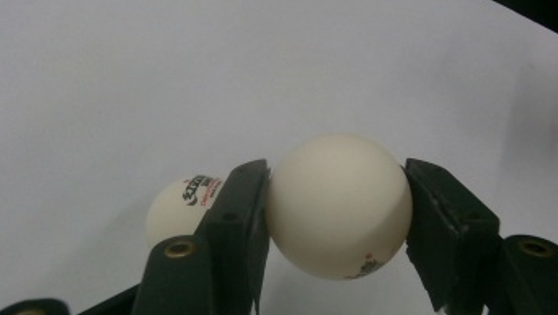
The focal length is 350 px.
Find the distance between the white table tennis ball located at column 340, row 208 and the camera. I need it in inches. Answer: 2.7 inches.
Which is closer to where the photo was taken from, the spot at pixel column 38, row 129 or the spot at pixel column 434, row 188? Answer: The spot at pixel column 434, row 188.
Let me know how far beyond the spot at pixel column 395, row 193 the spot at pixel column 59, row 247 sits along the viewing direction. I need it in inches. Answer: 2.9 inches.
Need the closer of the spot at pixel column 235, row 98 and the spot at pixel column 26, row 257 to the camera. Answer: The spot at pixel column 26, row 257.
